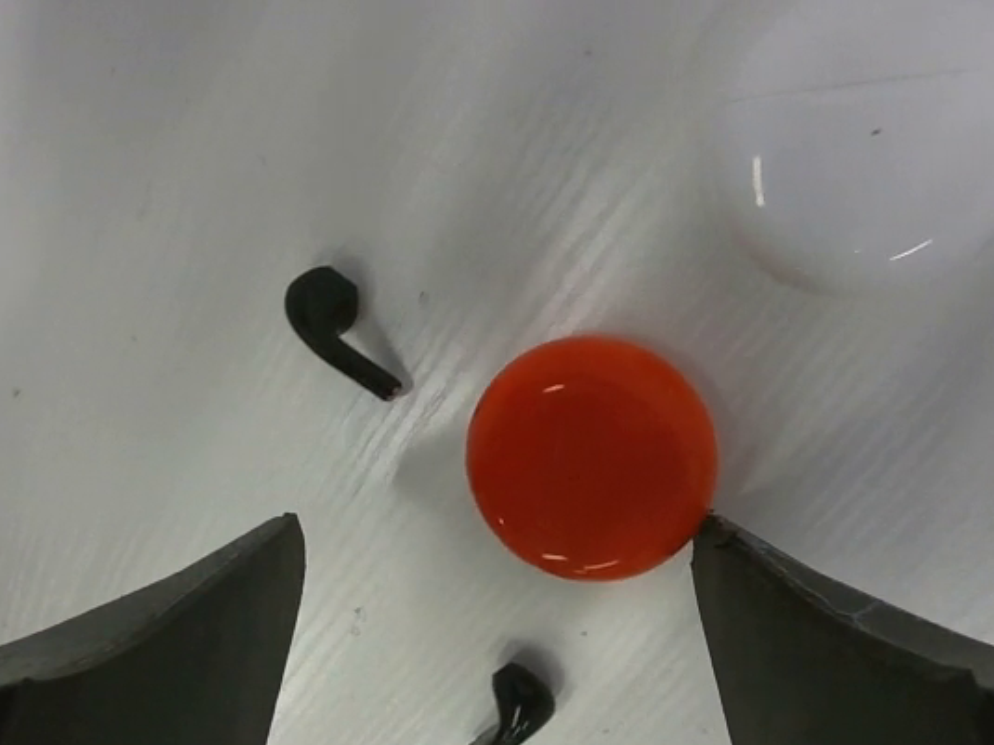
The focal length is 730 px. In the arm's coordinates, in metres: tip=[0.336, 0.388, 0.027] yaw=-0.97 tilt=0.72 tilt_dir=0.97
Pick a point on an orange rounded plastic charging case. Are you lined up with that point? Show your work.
Orange rounded plastic charging case: at (589, 459)
Spot straight below the gripper: (496, 530)
Gap right in the image ≈ 0.019 m
Gap up in the image ≈ 0.017 m
Image right, in the arm's axes = (cos(yaw), sin(yaw)) = (cos(-0.97), sin(-0.97)) = (0.565, -0.825)
Image up, in the arm's axes = (-sin(yaw), cos(yaw)) = (0.825, 0.565)
Move = gap right * image right + gap up * image up = 0.019 * (0.565, -0.825) + 0.017 * (0.825, 0.565) = (0.025, -0.006) m
Target = tip + move = (0.336, 0.388) + (0.025, -0.006) = (0.361, 0.382) m
Distance to move = sqrt(0.025^2 + (-0.006)^2) = 0.026 m
Lined up (within 0.02 m)? 0.026 >= 0.02, so no
